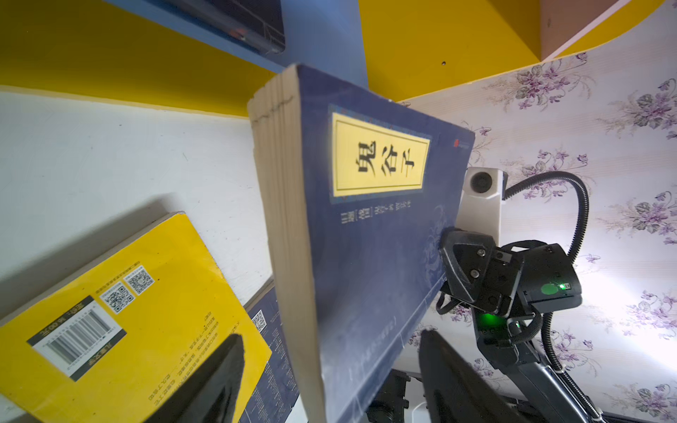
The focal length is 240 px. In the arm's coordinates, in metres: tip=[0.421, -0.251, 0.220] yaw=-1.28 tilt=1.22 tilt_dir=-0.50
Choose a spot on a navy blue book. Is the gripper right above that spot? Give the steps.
Navy blue book: pixel (360, 163)
Spot straight below the gripper: (107, 314)
Error right in the picture ≈ -0.011 m (measured parallel to the ground, though from here the point appears right of the landing spot)
Error up in the picture ≈ 0.065 m
Picture right, in the arm's axes = (cos(yaw), sin(yaw)) = (cos(-1.28), sin(-1.28)) = (0.287, -0.958)
Picture up, in the arm's axes = (-sin(yaw), cos(yaw)) = (0.958, 0.287)
Move = error right × picture right + error up × picture up = -0.011 × (0.287, -0.958) + 0.065 × (0.958, 0.287) = (0.059, 0.029) m
Goal = tip + move = (0.421, -0.251) + (0.059, 0.029) = (0.480, -0.222) m
Length of the move = √(0.059² + 0.029²) = 0.066 m
Lined up (within 0.02 m)? 0.066 ≥ 0.02, so no
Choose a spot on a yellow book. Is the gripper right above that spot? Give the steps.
Yellow book: pixel (107, 342)
Spot straight below the gripper: (107, 314)
Error right in the picture ≈ 0.003 m
Error up in the picture ≈ -0.019 m
Picture right, in the arm's axes = (cos(yaw), sin(yaw)) = (cos(-1.28), sin(-1.28)) = (0.287, -0.958)
Picture up, in the arm's axes = (-sin(yaw), cos(yaw)) = (0.958, 0.287)
Move = error right × picture right + error up × picture up = 0.003 × (0.287, -0.958) + (-0.019) × (0.958, 0.287) = (-0.017, -0.008) m
Goal = tip + move = (0.421, -0.251) + (-0.017, -0.008) = (0.404, -0.259) m
Length of the move = √((-0.017)² + (-0.008)²) = 0.019 m
Lined up (within 0.02 m)? 0.019 < 0.02, so yes
